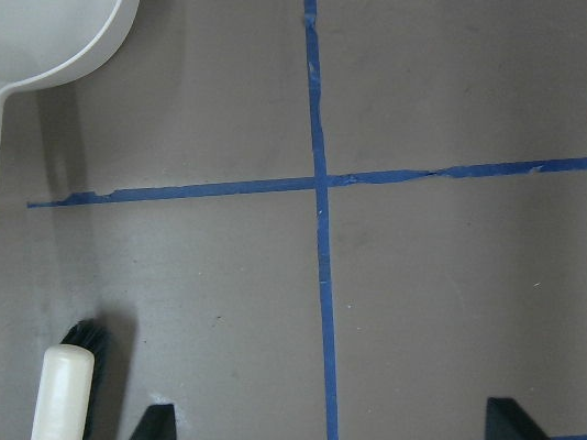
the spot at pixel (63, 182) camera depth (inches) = 17.0
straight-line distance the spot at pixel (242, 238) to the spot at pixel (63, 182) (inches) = 6.3
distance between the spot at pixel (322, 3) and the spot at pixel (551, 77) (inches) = 7.7
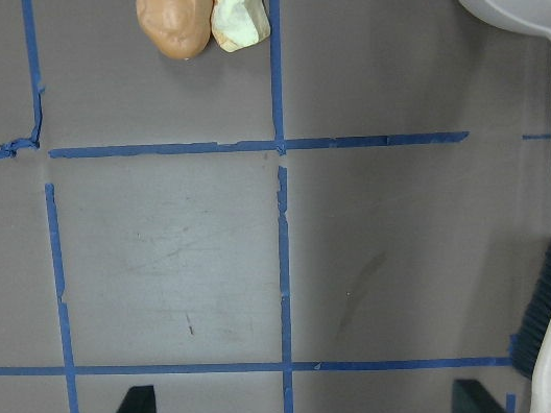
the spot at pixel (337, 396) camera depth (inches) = 20.6
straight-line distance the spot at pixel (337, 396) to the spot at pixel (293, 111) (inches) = 12.2
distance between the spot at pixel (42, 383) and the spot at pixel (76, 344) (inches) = 2.5
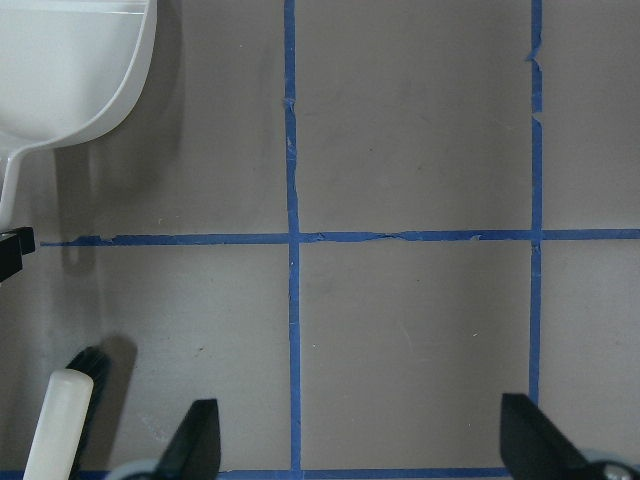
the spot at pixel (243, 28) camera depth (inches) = 17.5
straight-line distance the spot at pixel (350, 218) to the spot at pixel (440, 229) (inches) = 3.5
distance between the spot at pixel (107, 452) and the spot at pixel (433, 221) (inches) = 15.7
